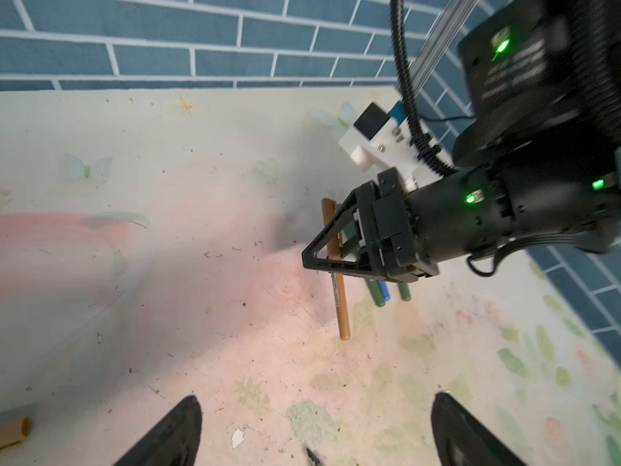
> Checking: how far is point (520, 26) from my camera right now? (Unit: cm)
12.3 cm
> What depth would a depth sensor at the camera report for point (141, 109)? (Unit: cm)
34.4 cm
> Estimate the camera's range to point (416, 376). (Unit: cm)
28.2 cm
